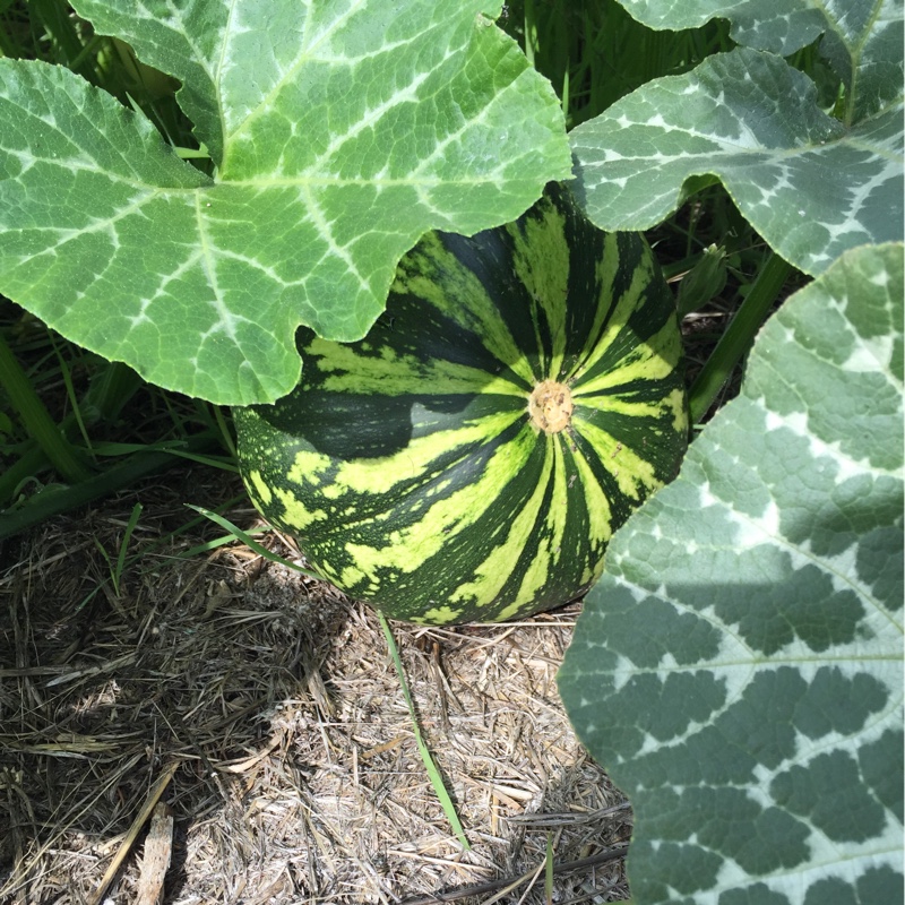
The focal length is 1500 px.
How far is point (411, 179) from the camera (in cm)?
58.0
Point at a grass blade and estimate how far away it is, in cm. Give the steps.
Location: (422, 744)
Edges: (379, 613), (465, 849)
Size in pixels = sqrt((465 - 379)^2 + (849 - 613)^2) = 251 px
Actual size ≈ 11.4 cm
Depth = focal length * actual size / size in pixels = 1500 * 11.4 / 251 = 68.1 cm
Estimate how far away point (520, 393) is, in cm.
64.1
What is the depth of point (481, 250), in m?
0.626
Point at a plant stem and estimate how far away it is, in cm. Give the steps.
Location: (739, 336)
Edges: (691, 422), (782, 259)
Size in pixels = sqrt((782 - 691)^2 + (422 - 259)^2) = 187 px
Actual size ≈ 8.8 cm
Depth = focal length * actual size / size in pixels = 1500 * 8.8 / 187 = 70.6 cm
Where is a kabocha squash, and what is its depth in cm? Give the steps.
Location: (482, 423)
Edges: (309, 559), (662, 277)
Size in pixels = sqrt((662 - 309)^2 + (559 - 277)^2) = 452 px
Actual size ≈ 19.4 cm
Depth = focal length * actual size / size in pixels = 1500 * 19.4 / 452 = 64.4 cm
